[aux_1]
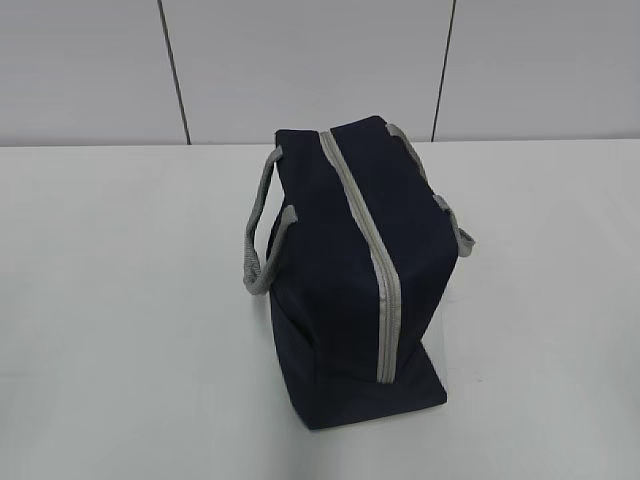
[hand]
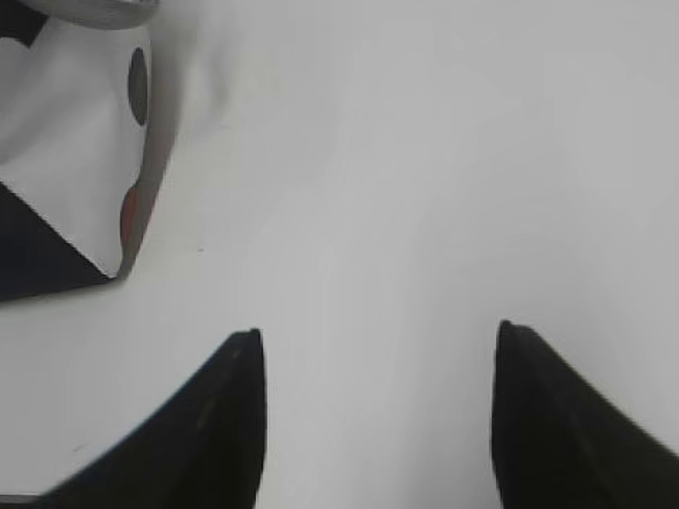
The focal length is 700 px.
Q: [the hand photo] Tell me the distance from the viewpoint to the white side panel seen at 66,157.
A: 382 millimeters.
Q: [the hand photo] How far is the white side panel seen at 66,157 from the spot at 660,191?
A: 335 millimeters.
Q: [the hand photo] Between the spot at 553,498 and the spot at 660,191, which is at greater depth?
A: The spot at 660,191.
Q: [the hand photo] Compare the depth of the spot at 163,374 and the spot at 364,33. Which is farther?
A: The spot at 364,33.
